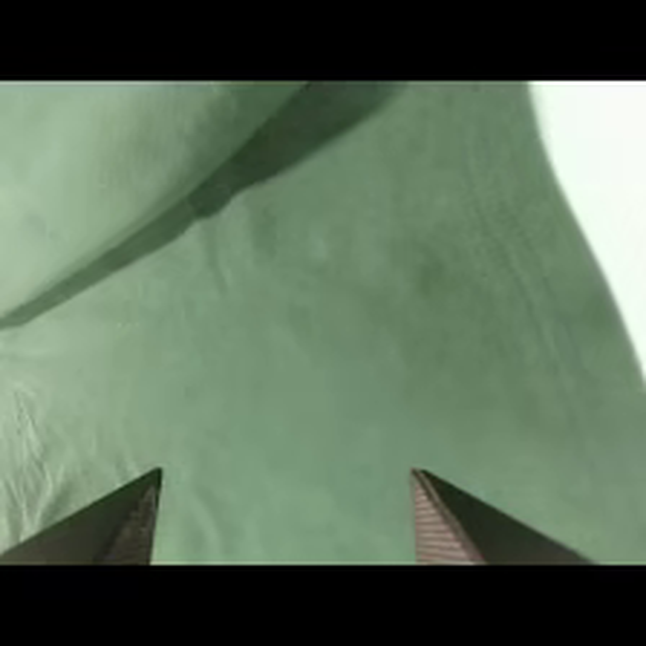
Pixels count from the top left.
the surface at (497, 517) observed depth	15.6 cm.
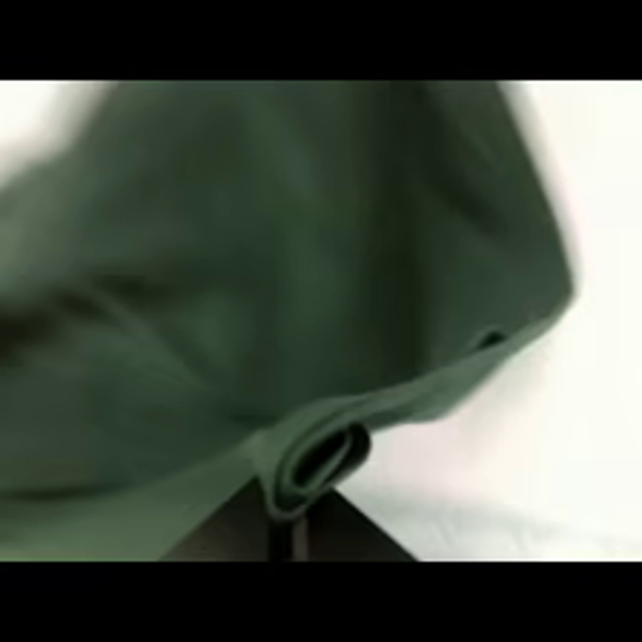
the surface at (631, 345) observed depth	24.3 cm.
